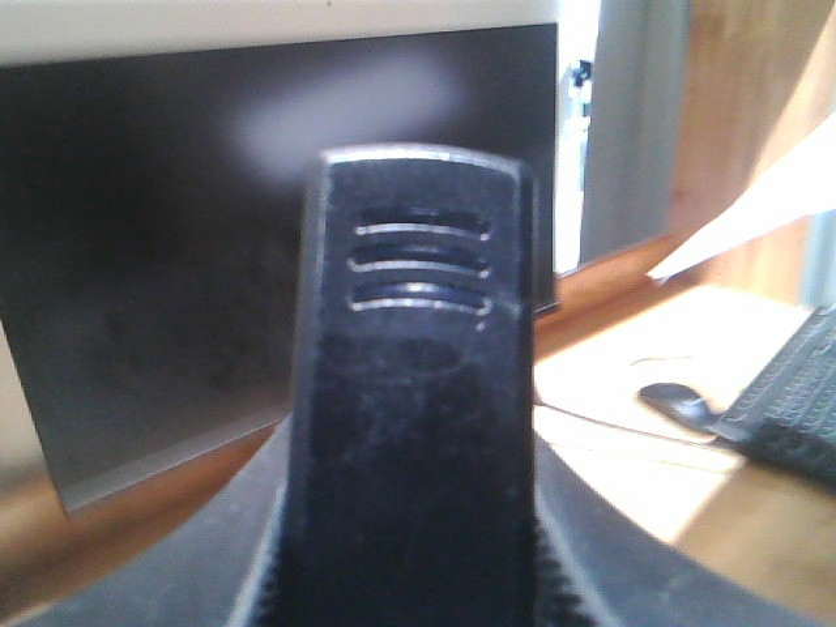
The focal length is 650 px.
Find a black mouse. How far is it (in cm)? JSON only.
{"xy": [677, 401], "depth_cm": 77.2}
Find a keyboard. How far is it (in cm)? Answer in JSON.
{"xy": [779, 423], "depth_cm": 69.3}
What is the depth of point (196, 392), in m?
0.509
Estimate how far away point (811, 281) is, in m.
1.008
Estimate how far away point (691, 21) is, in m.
0.996
